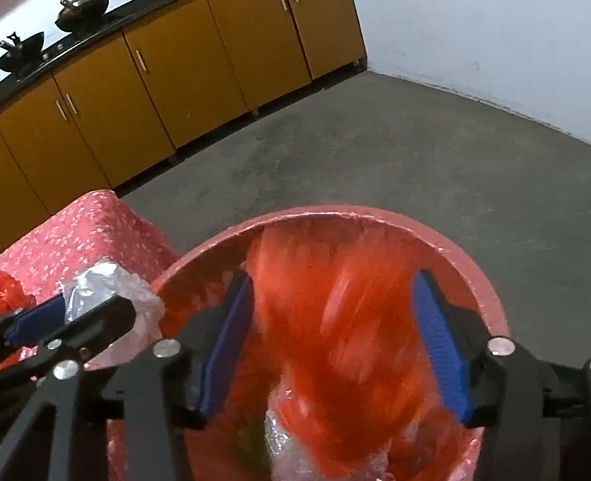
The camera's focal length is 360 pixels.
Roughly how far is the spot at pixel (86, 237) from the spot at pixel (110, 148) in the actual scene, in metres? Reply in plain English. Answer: ~1.33 m
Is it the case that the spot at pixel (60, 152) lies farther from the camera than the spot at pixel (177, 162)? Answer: nope
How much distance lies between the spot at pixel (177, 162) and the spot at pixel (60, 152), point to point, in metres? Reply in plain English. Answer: Around 0.61 m.
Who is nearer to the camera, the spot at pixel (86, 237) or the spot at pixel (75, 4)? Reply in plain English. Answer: The spot at pixel (86, 237) is closer to the camera.
